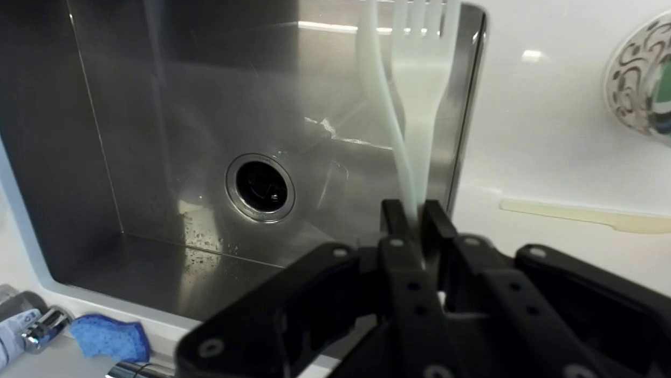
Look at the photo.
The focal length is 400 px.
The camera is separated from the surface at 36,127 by 21.6in.
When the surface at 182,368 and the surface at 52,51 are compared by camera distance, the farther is the surface at 52,51.
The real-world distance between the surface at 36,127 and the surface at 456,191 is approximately 22.2in.
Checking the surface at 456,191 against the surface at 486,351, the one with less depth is the surface at 486,351.
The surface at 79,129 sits 24.4in from the camera.
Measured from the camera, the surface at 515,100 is 11.7in away.
